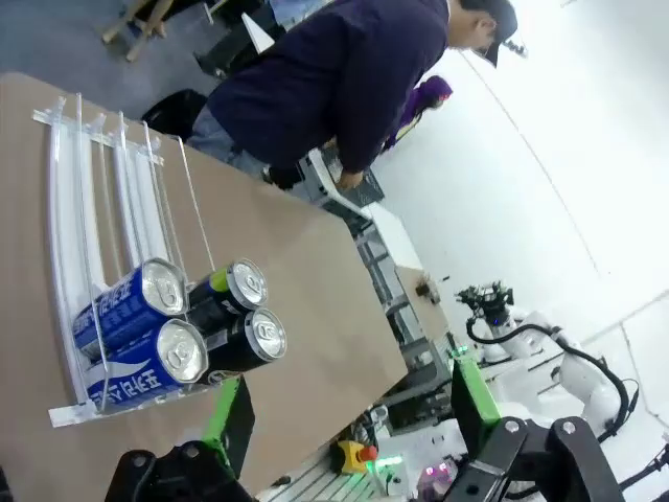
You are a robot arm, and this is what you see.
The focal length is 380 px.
The black cans at x=246, y=343 or the blue cans at x=131, y=303, which one's closer? the blue cans
Which one is more in the foreground, the dispenser at x=78, y=178 or point x=516, y=377? the dispenser at x=78, y=178
How far apart are the blue cans at x=131, y=303 and the dispenser at x=78, y=178 in real space, point to point? about 0.24 m
